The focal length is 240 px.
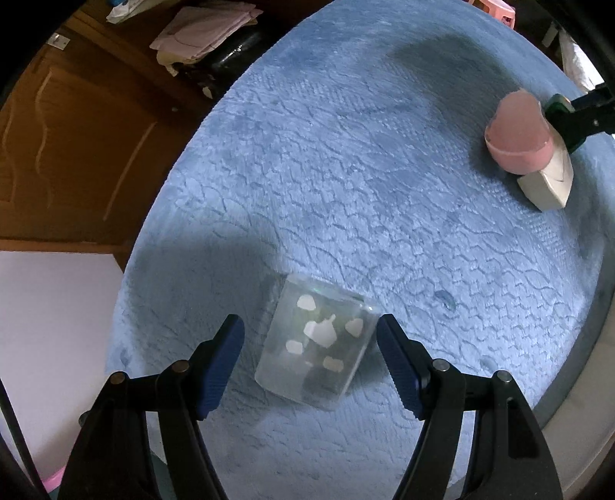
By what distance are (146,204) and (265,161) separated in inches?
45.31

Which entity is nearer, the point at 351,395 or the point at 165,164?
the point at 351,395

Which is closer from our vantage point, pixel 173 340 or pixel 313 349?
pixel 313 349

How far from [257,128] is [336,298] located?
115 mm

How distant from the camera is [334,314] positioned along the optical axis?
12.4 centimetres

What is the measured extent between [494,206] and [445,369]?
0.10m

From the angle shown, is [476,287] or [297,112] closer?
[476,287]

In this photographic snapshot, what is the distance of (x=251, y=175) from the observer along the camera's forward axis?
0.13 meters

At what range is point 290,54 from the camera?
12.9 centimetres

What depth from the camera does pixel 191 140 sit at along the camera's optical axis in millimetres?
145

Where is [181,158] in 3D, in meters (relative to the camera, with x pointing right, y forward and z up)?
(-0.094, 0.146, 0.073)

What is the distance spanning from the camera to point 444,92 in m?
0.11

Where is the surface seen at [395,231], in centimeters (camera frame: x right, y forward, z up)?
(4.5, 11.7, 1.3)

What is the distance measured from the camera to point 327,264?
0.409 ft

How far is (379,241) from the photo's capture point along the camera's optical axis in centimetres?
11.9

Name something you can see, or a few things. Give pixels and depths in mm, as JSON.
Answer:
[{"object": "small box", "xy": [317, 342], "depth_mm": 126}]

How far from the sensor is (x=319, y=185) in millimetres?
126

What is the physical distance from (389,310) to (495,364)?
8.6 centimetres
